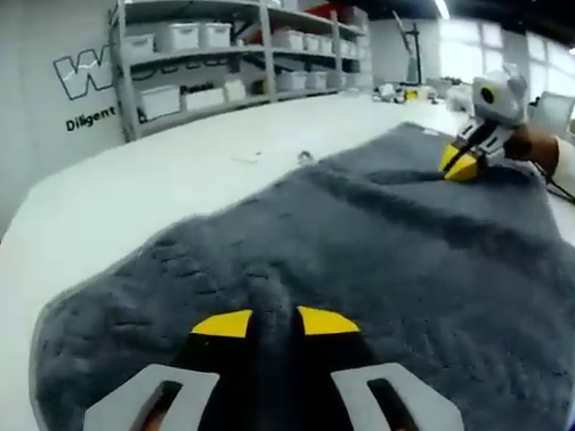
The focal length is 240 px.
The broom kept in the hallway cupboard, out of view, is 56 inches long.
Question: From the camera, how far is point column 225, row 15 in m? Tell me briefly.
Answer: Depth: 2.029 metres.

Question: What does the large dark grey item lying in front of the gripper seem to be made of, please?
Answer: It seems to be made of a soft, fluffy fabric.

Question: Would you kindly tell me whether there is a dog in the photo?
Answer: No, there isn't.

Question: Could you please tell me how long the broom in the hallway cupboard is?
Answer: The broom is 56 inches long.

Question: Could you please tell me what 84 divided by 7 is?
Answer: It's 12.

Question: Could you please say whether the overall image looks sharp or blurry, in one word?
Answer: Blurry

